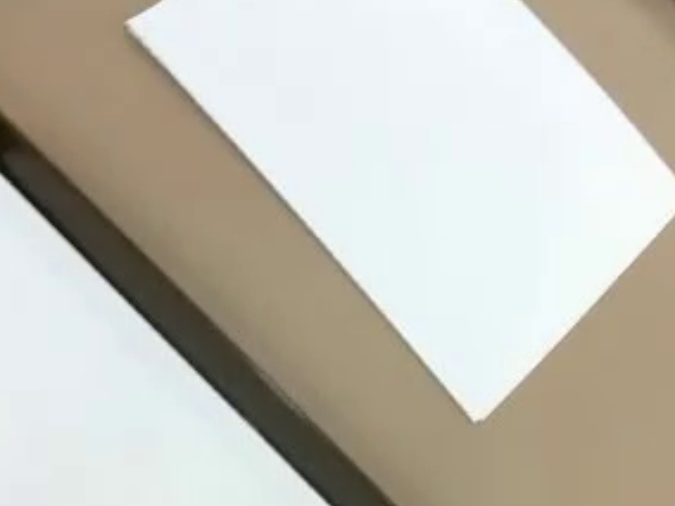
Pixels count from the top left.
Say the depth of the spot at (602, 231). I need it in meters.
It's about 0.512 meters away.
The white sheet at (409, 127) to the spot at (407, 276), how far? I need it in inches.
Close to 3.5 inches.
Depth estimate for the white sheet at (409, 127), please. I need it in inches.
It's 19.6 inches away.
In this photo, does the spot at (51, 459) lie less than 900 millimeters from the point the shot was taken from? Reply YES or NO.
YES
